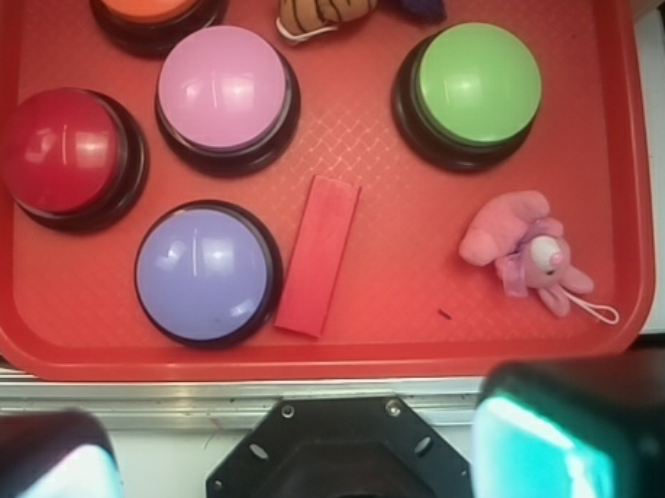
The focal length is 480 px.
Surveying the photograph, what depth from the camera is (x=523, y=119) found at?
271 mm

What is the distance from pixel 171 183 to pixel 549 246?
22.2 centimetres

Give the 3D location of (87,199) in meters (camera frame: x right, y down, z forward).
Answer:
(-0.139, -0.029, 0.263)

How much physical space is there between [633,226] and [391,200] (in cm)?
14.9

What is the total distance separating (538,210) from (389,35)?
0.142 metres

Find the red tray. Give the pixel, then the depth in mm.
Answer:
(322, 356), 282 mm

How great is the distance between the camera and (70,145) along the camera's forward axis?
256mm

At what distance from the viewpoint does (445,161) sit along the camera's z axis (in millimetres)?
290

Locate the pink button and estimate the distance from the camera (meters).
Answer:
(226,89), 0.259 meters

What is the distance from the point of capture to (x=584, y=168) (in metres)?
0.308

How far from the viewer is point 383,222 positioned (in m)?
0.296

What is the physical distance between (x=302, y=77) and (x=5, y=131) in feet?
0.590

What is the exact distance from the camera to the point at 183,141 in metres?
0.264

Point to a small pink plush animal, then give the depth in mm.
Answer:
(517, 243), 275 mm

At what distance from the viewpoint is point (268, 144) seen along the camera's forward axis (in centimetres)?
27.6

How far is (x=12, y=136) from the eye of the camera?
258 mm

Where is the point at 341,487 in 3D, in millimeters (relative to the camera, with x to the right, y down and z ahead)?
(5, 109, 214)
